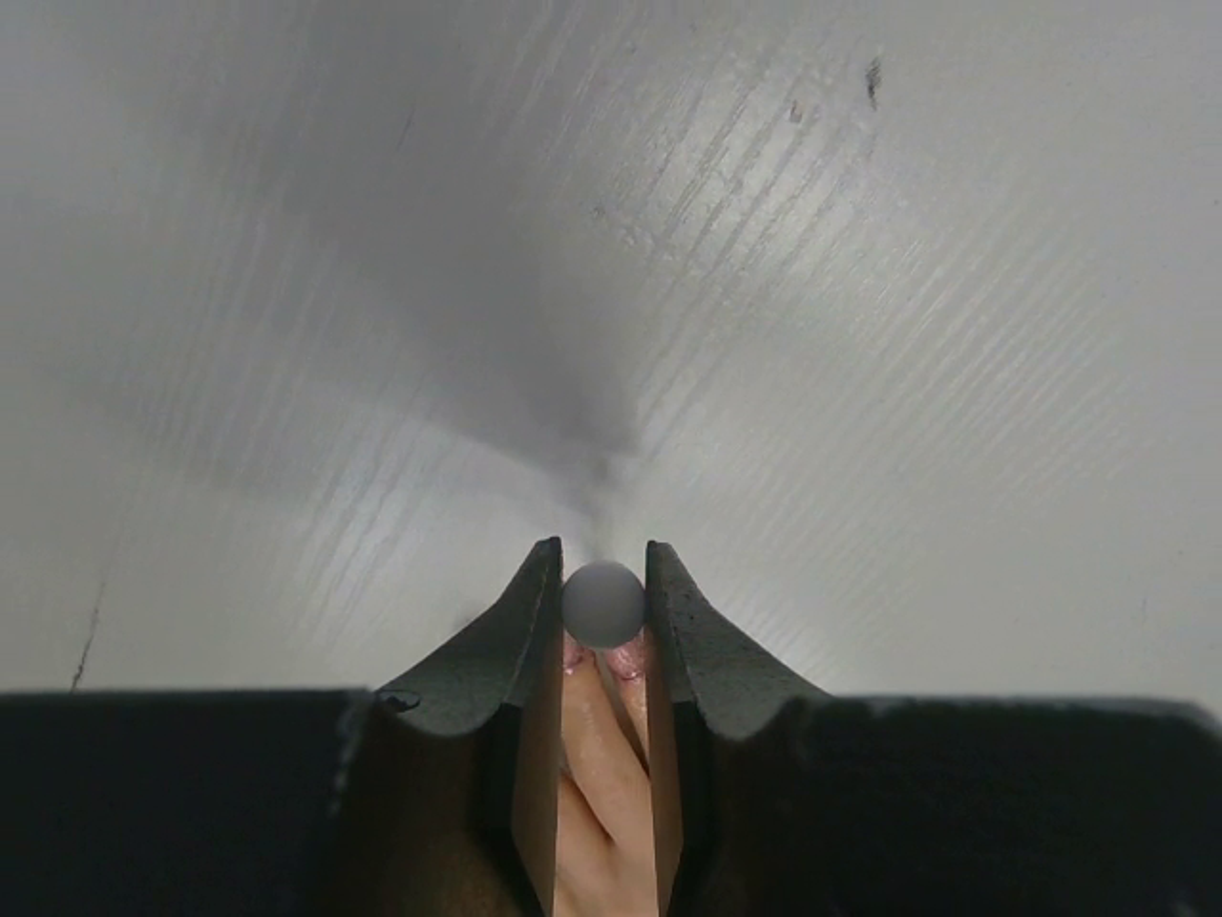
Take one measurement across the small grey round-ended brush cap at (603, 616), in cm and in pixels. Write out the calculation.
Actual span ≈ 1.4 cm
Endpoints: (603, 562), (603, 648)
Apparent span = 648 - 562 = 86 px
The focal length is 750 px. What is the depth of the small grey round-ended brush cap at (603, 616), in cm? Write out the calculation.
Depth = focal length · actual span / apparent span = 750 · 1.4 / 86 = 12.2 cm
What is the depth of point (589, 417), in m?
0.15
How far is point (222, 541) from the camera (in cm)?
16.3
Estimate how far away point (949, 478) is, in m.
0.17
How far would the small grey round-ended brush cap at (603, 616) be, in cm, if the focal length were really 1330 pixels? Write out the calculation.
Depth = focal length · actual span / apparent span = 1330 · 1.4 / 86 = 21.7 cm
